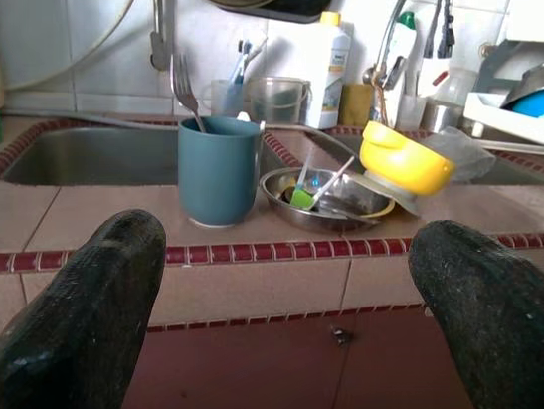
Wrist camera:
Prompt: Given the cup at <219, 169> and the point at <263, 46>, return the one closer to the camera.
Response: The cup at <219, 169> is closest.

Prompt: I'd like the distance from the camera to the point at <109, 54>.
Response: Depth: 752 mm.

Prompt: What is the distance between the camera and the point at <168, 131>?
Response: That's 754 mm.

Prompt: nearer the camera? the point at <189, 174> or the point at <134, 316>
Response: The nearer one is the point at <134, 316>.

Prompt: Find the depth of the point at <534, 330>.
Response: 63 mm from the camera.

